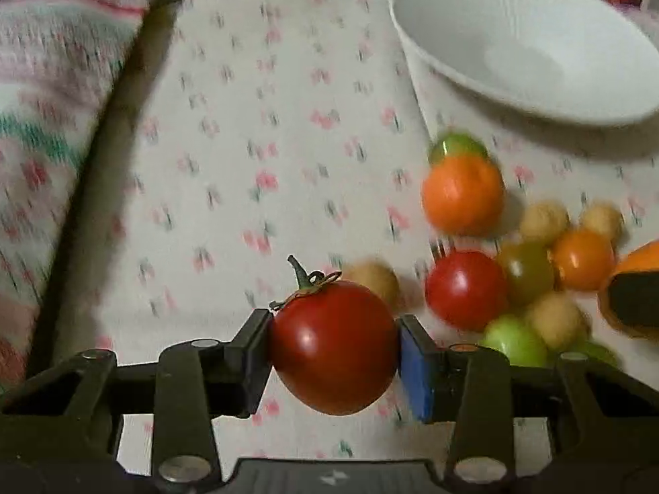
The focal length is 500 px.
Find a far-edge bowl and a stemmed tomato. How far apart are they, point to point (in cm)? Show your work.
Far-edge bowl: at (533, 45), depth ≈ 36.9 cm
Stemmed tomato: at (334, 345), depth ≈ 12.7 cm
Difference across the image ≈ 23.3 cm
Depth difference = 36.9 − 12.7 = 24.2 cm
Distance = √(difference across the image² + depth difference²) = √(23.3² + 24.2²) = 33.6 cm
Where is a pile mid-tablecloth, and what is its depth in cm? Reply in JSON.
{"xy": [281, 124], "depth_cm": 30.9}
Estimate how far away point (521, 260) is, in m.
0.222
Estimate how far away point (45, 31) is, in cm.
28.5
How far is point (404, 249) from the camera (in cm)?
25.2
